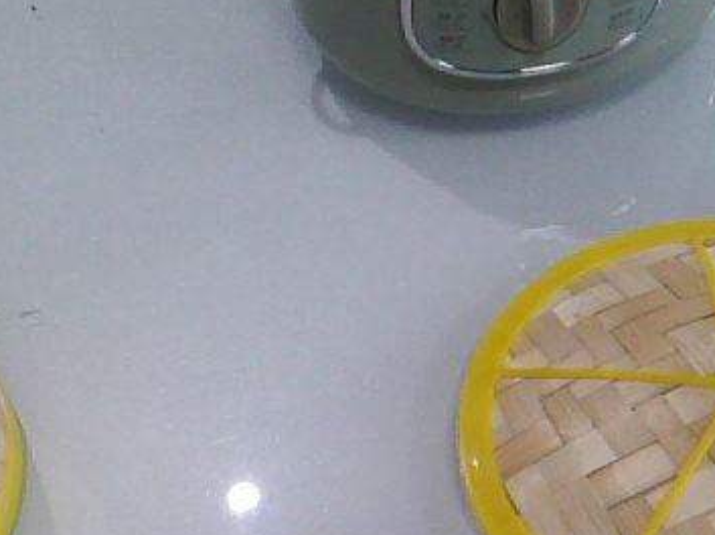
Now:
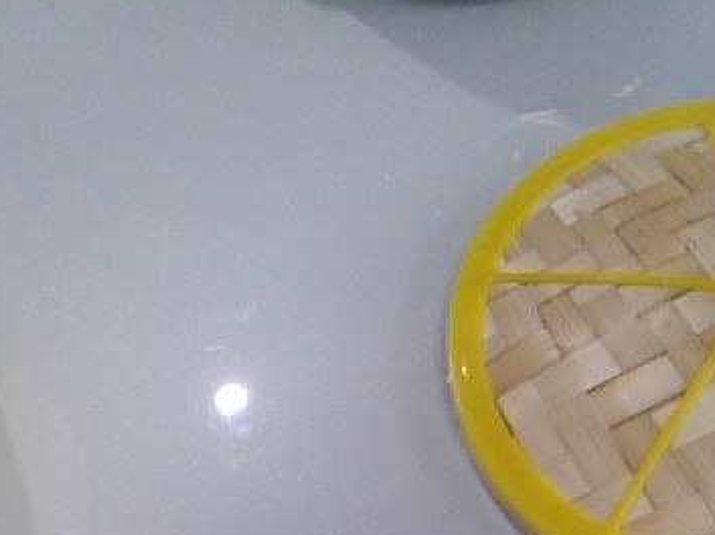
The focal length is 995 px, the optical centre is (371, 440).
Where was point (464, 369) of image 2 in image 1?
[473, 455]
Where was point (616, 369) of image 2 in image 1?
[613, 456]
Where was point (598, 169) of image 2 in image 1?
[595, 278]
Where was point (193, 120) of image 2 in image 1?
[227, 231]
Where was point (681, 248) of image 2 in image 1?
[671, 348]
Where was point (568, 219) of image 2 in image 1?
[568, 322]
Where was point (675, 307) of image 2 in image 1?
[666, 400]
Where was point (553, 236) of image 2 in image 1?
[555, 336]
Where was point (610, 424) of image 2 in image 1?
[608, 505]
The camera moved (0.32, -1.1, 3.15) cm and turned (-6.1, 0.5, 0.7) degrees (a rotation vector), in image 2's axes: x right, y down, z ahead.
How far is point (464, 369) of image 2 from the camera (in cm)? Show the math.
Match in image 1: (473, 455)
Lens distortion: small
Corrected for the turn = (473, 455) rotated by (6.1, -0.5, -0.7) degrees = (464, 348)
Shift in y = 348 - 369 = -21 px
Pixels from centre = 348 - 440 = -92 px
Depth = (focal length · move down - pixels from centre · move ahead) / shift = (995 · (-1.1) - (-92) · 3.15) / (-21) = (-1094.5 - (-289.8)) / (-21) = -804.7 / (-21) = 38.3 cm
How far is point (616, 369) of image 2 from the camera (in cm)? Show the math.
Match in image 1: (613, 456)
Lens distortion: small
Corrected for the turn = (613, 456) rotated by (6.1, -0.5, -0.7) degrees = (604, 347)
Shift in y = 347 - 369 = -22 px
Pixels from centre = 347 - 440 = -93 px
Depth = (focal length · move down - pixels from centre · move ahead) / shift = (995 · (-1.1) - (-93) · 3.15) / (-22) = (-1094.5 - (-292.95)) / (-22) = -801.55 / (-22) = 36.4 cm
